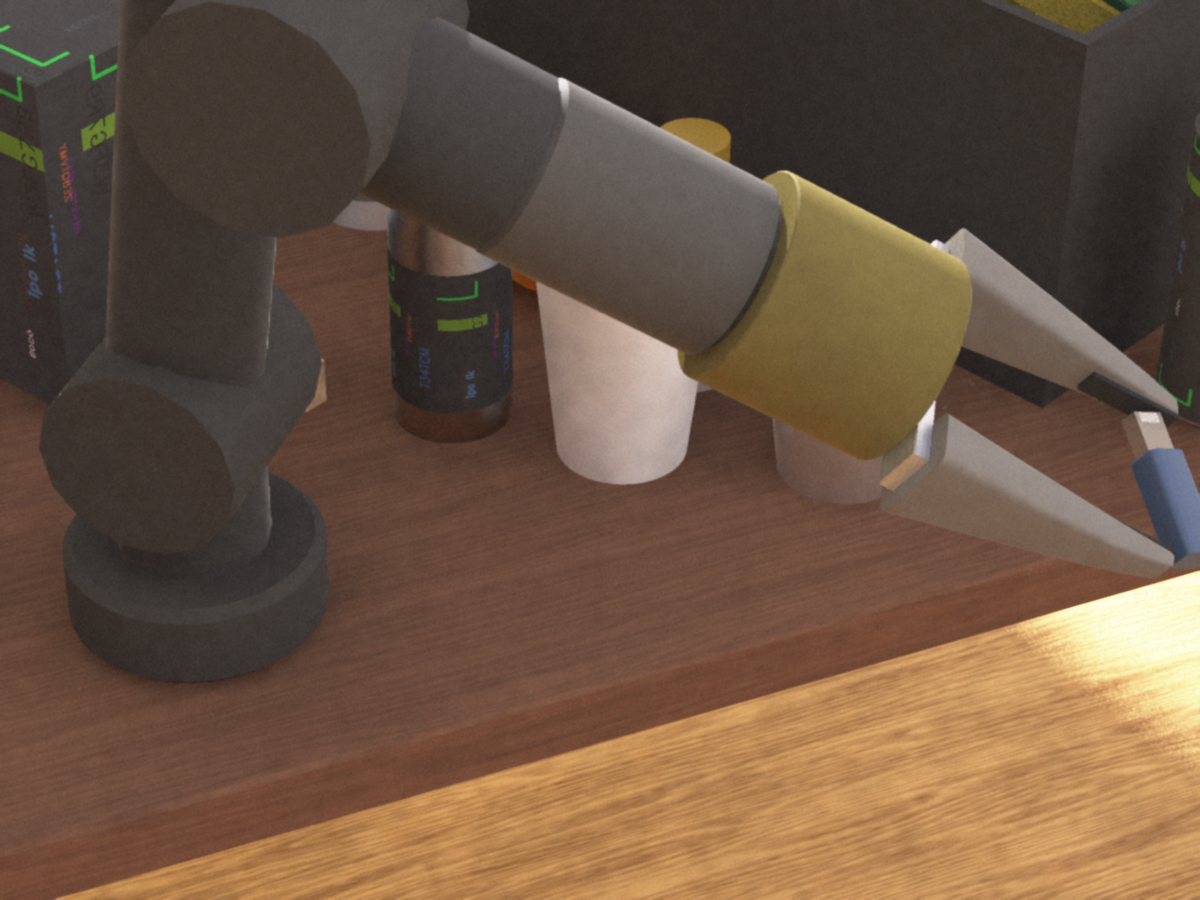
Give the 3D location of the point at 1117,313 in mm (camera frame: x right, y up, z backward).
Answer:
(217, 57, -1254)

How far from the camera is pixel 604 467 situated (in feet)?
3.90

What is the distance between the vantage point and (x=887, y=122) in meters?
1.23

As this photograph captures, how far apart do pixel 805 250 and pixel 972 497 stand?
0.09 metres

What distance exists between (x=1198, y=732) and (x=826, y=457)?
3.152ft

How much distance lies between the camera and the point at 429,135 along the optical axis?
850 mm

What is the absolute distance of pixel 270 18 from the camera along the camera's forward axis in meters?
0.81

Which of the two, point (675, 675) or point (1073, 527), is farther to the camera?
point (675, 675)

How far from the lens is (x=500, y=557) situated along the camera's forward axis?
1.16m

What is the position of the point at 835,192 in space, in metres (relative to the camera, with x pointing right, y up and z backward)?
(0.100, 0.109, -1.270)

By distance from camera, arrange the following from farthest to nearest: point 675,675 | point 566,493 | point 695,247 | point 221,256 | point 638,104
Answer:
point 638,104
point 566,493
point 675,675
point 221,256
point 695,247

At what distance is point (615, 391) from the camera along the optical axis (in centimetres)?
116.1

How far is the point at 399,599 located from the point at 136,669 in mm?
106

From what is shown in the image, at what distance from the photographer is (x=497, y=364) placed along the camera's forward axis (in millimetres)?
1202

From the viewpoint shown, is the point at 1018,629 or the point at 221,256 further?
the point at 1018,629

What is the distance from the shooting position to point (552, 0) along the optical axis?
1.34 m
